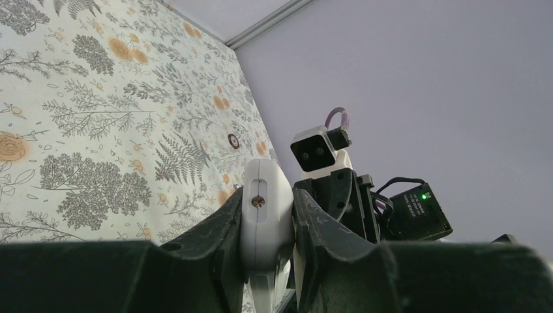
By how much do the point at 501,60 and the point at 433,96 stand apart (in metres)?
0.170

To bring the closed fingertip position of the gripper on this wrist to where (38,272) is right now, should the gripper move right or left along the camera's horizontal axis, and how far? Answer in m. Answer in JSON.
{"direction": "left", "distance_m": 0.025}

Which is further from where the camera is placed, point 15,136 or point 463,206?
point 463,206

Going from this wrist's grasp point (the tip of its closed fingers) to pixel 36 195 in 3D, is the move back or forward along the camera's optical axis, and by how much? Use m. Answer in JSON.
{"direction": "forward", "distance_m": 0.114}

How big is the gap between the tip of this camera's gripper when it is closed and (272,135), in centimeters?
78.6

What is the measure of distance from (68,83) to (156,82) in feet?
0.542

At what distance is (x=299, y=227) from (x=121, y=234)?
300mm

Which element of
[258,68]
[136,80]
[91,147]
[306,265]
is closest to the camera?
[306,265]

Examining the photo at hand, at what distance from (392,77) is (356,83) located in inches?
4.00

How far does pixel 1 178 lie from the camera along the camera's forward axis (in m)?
0.246

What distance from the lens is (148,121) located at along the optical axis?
439mm

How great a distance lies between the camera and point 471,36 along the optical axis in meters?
0.723

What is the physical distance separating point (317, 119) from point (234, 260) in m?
0.816

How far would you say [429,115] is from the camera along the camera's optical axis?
766mm

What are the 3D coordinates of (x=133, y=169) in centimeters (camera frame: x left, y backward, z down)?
(19.5, -37.6, 1.4)

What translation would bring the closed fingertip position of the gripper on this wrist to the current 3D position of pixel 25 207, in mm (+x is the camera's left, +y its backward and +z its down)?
(228, -104, 25)

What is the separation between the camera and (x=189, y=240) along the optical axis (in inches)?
3.14

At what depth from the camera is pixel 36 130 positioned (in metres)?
0.286

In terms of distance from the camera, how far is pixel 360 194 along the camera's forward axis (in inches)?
10.73

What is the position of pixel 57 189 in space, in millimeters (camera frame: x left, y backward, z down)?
(225, -282, 30)

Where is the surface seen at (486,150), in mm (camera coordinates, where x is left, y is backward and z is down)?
(-542, -722, -24)

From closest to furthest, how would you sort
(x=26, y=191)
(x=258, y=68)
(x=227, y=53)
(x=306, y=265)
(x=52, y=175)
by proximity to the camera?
(x=306, y=265)
(x=26, y=191)
(x=52, y=175)
(x=227, y=53)
(x=258, y=68)

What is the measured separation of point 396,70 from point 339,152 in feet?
1.973

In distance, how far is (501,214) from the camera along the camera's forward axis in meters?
0.717

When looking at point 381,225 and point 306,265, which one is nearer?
point 306,265

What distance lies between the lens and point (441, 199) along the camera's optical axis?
764 mm
